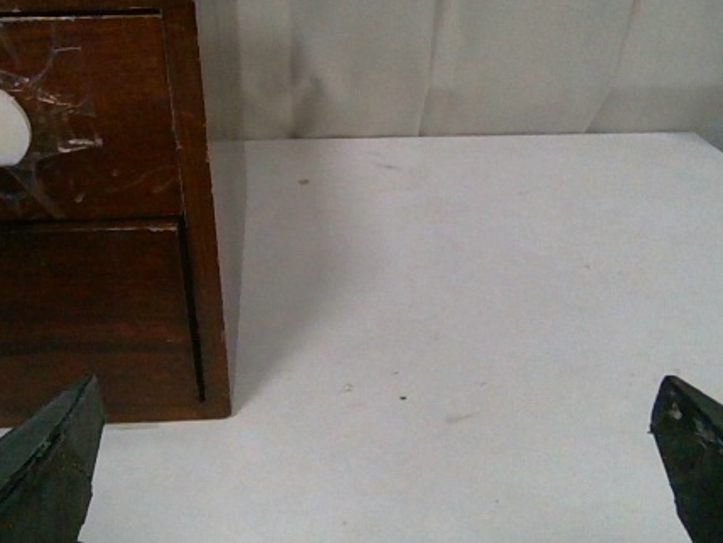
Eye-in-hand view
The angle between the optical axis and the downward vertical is 56 degrees.
